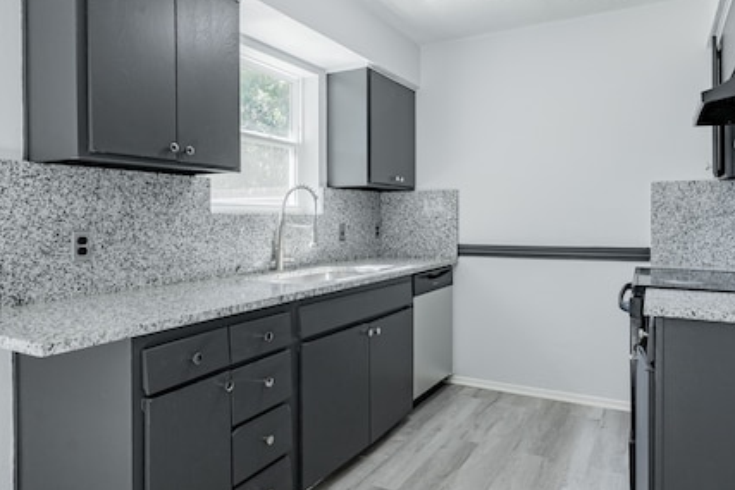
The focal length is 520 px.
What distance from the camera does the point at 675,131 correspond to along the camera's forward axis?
2927 millimetres

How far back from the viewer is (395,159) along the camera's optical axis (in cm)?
350

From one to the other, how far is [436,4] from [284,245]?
171cm

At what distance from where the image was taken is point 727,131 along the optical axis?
2451 millimetres

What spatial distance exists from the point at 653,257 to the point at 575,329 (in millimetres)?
660

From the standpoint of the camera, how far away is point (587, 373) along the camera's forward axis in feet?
10.6

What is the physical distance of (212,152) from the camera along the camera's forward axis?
2109 mm

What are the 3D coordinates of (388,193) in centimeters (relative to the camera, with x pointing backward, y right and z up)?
(-389, 17, 40)

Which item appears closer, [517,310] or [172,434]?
[172,434]

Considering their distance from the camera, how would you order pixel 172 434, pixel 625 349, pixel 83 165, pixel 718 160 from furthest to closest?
1. pixel 625 349
2. pixel 718 160
3. pixel 83 165
4. pixel 172 434

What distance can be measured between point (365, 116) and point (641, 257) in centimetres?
190

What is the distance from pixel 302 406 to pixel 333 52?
197 cm

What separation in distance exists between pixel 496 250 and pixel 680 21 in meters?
1.79

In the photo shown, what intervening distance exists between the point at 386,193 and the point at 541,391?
1.76 meters

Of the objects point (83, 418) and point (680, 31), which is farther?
point (680, 31)

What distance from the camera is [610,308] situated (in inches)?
124

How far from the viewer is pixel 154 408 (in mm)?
1526

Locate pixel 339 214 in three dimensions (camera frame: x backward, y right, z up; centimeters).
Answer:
(-350, -18, 22)

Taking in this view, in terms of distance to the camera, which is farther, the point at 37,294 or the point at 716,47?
the point at 716,47

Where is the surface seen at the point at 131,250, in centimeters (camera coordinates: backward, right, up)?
(-213, -93, -1)

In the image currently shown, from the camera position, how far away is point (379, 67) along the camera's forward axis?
3.26 m

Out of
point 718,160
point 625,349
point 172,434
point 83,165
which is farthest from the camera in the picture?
point 625,349

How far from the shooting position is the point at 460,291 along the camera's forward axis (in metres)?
3.66
